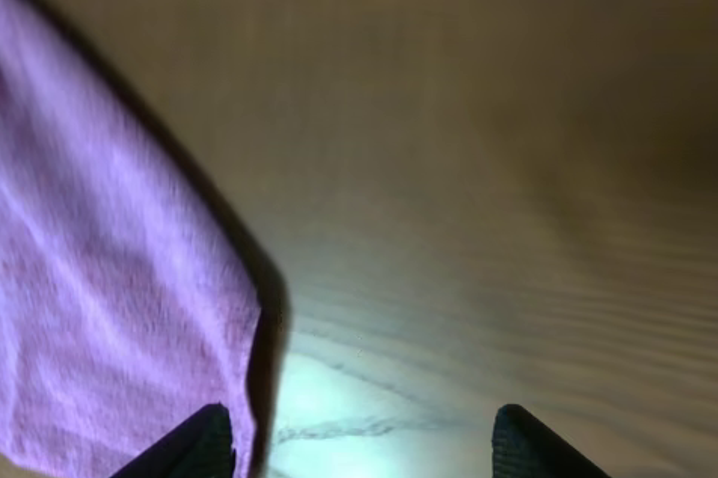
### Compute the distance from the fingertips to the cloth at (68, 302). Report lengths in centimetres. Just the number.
23.3

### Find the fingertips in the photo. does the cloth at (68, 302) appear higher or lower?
higher

